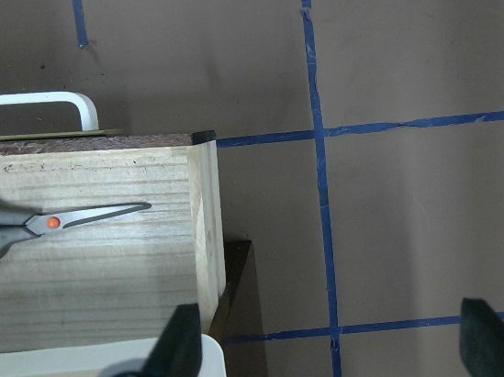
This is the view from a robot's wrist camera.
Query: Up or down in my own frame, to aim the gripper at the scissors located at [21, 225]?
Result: down
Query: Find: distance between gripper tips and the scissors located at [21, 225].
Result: 31.5 cm
